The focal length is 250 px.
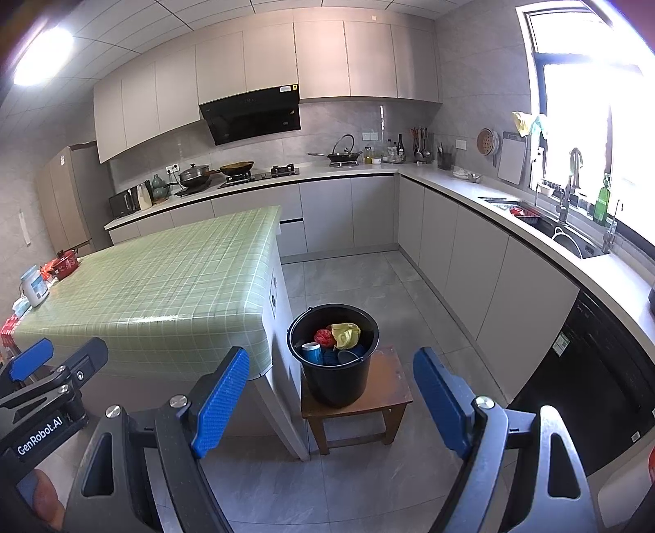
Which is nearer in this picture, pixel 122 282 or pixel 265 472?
pixel 122 282

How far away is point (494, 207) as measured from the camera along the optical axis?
94.2 centimetres

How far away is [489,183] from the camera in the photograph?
4.628 feet

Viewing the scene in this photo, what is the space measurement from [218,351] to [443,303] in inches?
59.81

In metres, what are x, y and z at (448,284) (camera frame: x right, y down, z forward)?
(0.741, 0.007, 1.448)

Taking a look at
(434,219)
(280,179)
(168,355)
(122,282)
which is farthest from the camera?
(280,179)

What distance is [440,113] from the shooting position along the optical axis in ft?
5.827

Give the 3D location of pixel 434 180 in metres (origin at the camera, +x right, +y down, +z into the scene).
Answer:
(0.686, -0.677, 1.459)

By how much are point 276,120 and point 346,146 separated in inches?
27.49

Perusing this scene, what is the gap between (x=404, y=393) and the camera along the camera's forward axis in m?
0.683

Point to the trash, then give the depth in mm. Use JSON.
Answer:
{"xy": [340, 334], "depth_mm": 736}

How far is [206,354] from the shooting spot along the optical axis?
0.410m

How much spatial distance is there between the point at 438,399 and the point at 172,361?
495 mm

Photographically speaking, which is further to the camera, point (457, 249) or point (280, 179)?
point (280, 179)

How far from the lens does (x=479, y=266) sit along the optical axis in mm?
1109

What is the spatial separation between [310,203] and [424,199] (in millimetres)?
896

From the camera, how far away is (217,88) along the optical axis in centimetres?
145.6

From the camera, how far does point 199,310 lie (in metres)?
0.417
